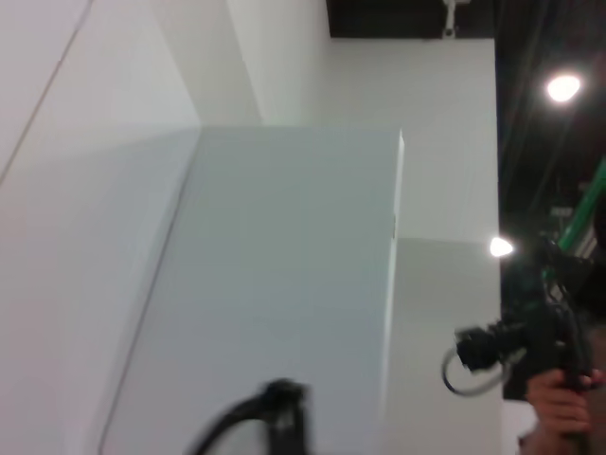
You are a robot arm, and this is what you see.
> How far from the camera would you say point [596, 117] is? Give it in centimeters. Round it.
approximately 404 cm
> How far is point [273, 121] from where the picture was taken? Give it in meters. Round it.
approximately 1.88 m
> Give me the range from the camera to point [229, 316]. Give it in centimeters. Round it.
approximately 95 cm
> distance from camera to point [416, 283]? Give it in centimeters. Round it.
approximately 222 cm
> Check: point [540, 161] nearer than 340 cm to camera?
nope
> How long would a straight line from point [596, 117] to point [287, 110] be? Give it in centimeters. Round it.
approximately 290 cm
